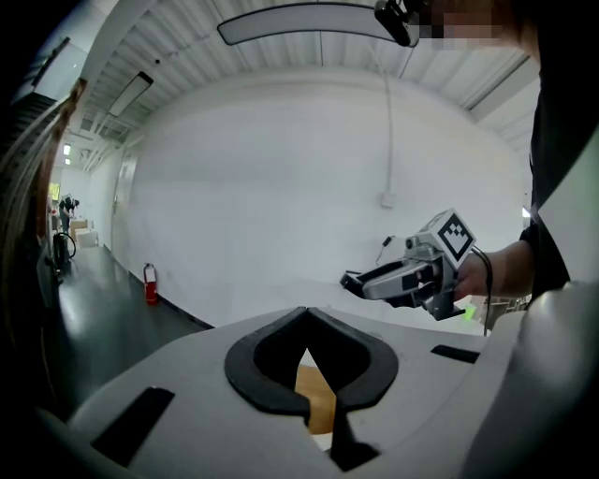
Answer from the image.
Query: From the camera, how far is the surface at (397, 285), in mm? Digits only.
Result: 171
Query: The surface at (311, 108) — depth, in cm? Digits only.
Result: 83.5
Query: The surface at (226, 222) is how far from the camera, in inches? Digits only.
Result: 37.6
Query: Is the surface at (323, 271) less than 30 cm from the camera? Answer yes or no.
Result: No
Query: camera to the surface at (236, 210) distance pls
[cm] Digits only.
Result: 94.1
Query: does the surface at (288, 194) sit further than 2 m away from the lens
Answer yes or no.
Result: No
